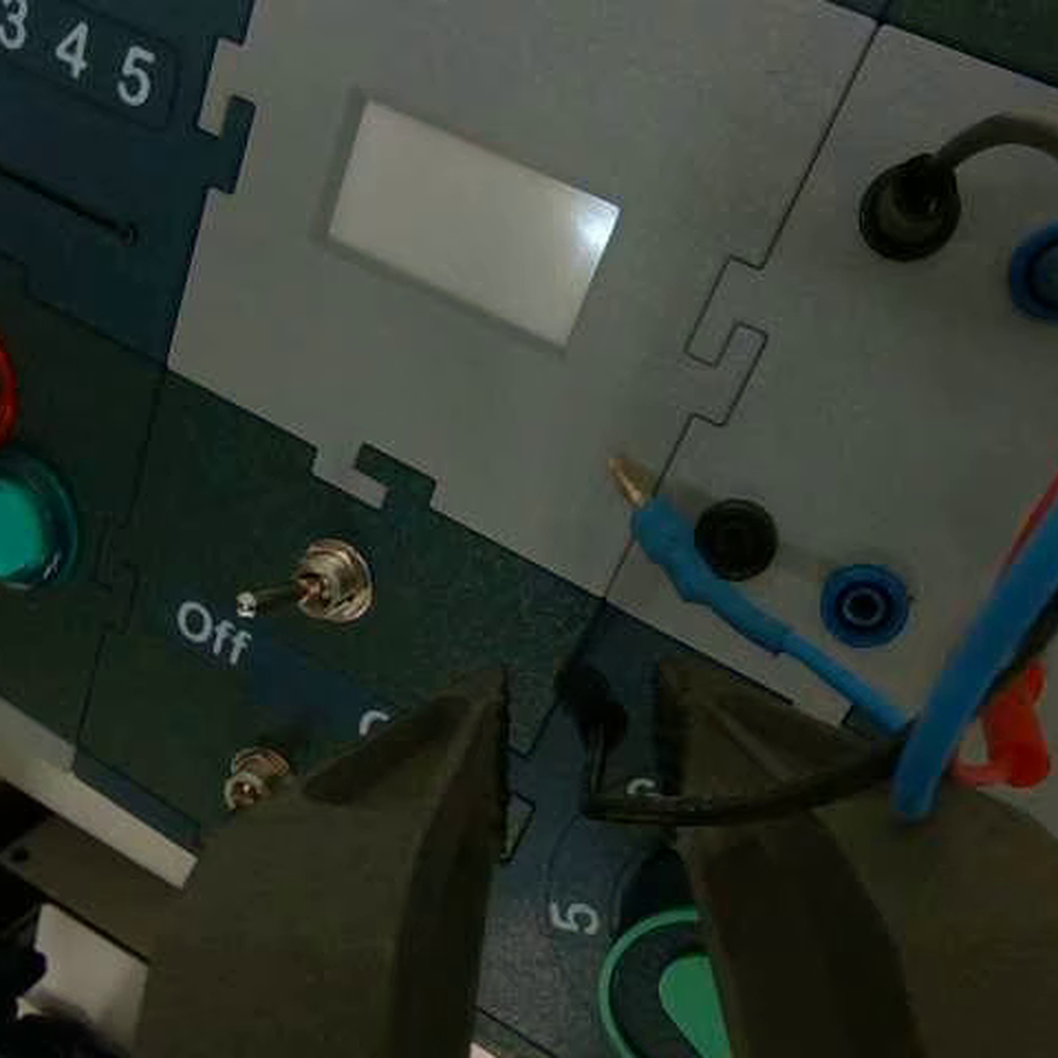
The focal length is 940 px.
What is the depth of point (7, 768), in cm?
36.9
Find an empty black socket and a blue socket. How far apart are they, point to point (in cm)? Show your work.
Empty black socket: at (737, 538), depth ≈ 15.8 cm
Blue socket: at (860, 600), depth ≈ 15.5 cm
Gap across the image ≈ 2.2 cm
Depth gap = 15.8 − 15.5 = 0.3 cm
Straight-line distance = √(gap across the image² + depth gap²) = √(2.2² + 0.3²) = 2.2 cm
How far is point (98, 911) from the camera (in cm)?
50.1
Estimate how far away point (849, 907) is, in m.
0.08
